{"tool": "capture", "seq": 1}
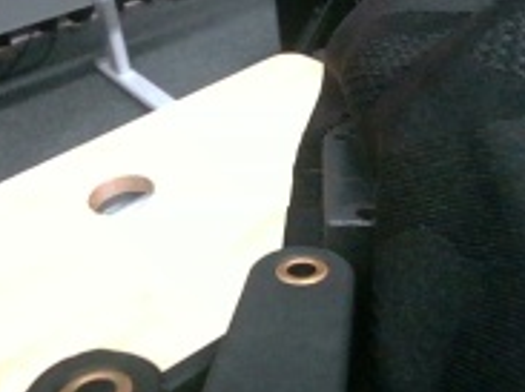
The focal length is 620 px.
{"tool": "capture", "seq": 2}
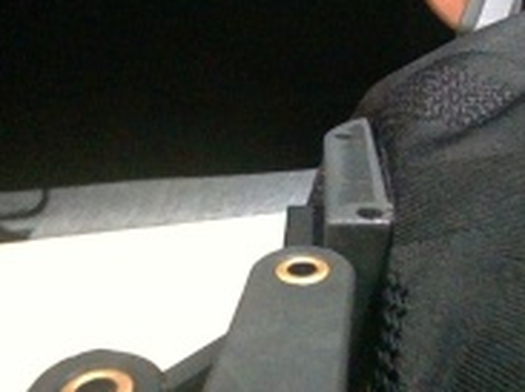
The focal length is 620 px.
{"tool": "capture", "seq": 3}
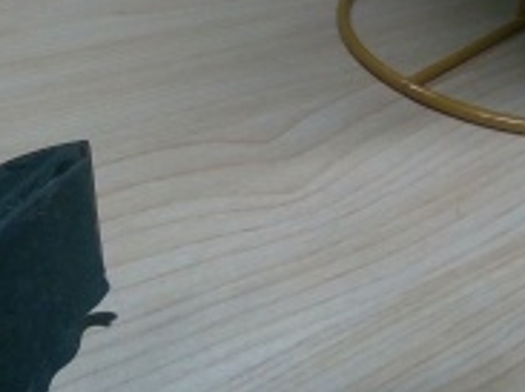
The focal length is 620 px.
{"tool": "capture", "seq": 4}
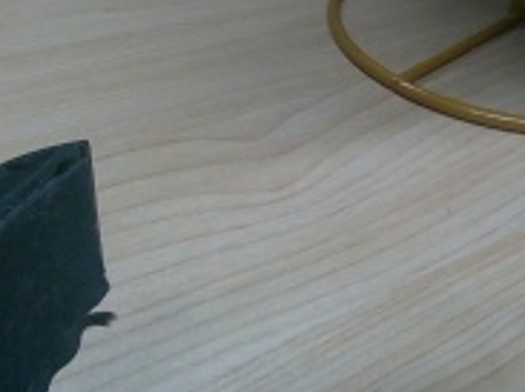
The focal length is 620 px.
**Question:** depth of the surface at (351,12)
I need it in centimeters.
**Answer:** 27.1 centimetres

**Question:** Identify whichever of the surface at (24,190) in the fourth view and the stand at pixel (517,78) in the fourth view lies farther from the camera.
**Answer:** the stand at pixel (517,78) in the fourth view

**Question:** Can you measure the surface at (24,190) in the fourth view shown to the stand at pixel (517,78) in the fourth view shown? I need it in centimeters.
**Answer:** 20.3 centimetres

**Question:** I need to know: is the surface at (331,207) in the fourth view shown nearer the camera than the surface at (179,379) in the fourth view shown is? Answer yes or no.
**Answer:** no

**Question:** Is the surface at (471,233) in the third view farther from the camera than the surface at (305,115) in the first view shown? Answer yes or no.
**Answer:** no

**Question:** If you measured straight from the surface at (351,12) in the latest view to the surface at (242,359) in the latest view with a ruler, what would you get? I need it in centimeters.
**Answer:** 17.6 centimetres

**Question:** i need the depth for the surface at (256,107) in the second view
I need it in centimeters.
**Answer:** 119.5 centimetres

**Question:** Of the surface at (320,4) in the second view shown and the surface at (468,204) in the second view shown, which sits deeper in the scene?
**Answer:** the surface at (320,4) in the second view shown

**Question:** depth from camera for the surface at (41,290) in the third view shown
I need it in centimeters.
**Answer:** 8.0 centimetres

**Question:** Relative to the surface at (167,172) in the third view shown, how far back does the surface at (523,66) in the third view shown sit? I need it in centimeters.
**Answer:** 3.9 centimetres

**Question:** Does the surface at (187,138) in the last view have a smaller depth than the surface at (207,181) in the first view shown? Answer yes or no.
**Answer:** yes

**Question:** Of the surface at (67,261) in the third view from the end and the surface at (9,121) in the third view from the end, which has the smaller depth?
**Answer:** the surface at (67,261) in the third view from the end

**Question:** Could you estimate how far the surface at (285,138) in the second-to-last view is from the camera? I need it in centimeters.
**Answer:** 21.1 centimetres

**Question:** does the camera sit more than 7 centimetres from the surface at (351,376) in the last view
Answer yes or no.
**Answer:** yes

